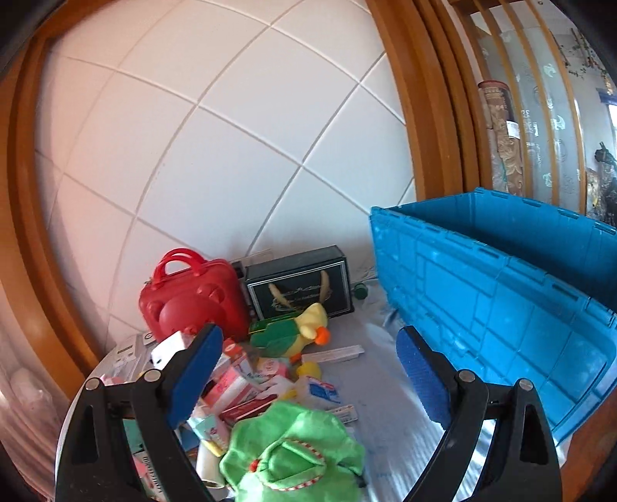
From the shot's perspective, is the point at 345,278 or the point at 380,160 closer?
the point at 345,278

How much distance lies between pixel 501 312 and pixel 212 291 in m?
0.580

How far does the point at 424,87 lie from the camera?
65.7 cm

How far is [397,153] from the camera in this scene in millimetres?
832

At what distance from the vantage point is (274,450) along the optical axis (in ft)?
0.879

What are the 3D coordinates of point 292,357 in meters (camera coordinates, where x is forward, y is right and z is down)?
(0.515, -0.035, 0.223)

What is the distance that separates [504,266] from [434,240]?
0.133m

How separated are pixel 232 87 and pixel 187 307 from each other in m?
0.695

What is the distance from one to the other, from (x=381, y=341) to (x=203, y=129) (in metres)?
0.805

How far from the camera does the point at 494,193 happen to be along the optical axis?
1.641 feet

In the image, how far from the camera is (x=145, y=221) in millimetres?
646

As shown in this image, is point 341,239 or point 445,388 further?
point 341,239

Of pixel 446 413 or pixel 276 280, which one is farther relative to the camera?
pixel 276 280

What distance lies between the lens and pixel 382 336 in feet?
1.785

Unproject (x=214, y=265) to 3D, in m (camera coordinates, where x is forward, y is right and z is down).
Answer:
(0.584, -0.241, 0.013)

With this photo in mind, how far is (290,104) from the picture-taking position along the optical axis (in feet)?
2.205

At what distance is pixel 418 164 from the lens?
0.772 meters
